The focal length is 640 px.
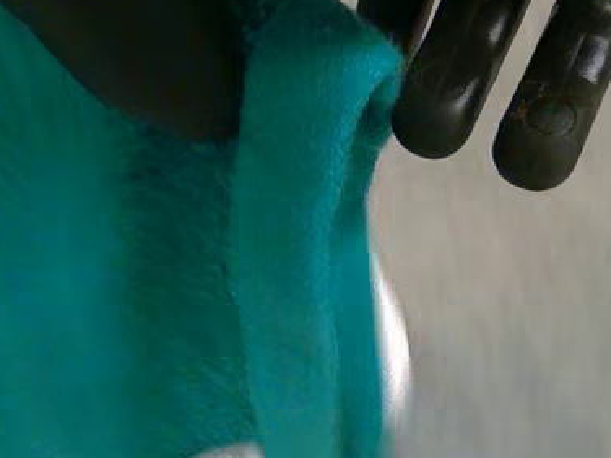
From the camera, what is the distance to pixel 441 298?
0.620 m

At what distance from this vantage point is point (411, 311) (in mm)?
635

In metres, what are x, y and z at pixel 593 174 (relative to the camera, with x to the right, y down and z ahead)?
(0.247, -0.046, 0.535)

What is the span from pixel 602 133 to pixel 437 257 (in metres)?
0.184

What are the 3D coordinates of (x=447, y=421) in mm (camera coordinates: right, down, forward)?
(145, 195, 663)

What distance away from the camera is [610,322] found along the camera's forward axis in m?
0.571

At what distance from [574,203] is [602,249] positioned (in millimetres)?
47

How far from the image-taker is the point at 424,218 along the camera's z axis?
0.598 meters

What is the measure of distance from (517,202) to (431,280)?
113 millimetres

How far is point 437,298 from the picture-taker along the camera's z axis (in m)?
0.620

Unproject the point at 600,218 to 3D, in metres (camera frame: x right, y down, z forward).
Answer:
(0.256, -0.009, 0.544)

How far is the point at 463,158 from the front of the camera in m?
0.567

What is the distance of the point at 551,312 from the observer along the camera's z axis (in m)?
0.586

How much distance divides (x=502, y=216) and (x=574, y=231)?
63 mm

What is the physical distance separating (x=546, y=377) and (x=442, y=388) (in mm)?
102

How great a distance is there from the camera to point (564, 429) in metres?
0.621

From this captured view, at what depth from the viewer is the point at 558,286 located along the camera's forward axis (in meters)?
0.577

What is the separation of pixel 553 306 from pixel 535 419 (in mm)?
123
